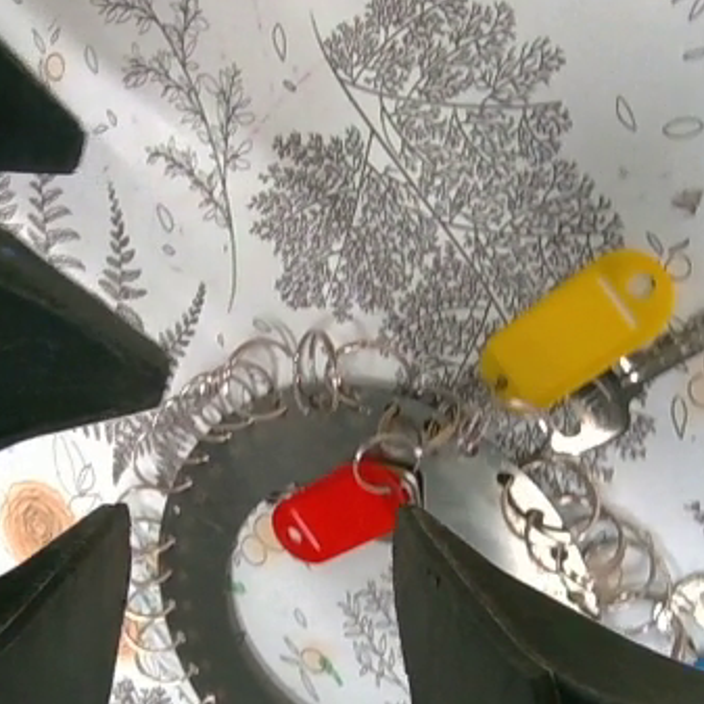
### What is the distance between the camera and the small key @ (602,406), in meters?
Around 0.195 m.

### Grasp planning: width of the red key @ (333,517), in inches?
Around 0.9 in.

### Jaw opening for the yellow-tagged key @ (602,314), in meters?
Around 0.022 m.

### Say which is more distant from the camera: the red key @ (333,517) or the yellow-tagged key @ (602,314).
The red key.

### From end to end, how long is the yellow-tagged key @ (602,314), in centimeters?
Around 4.6 cm.

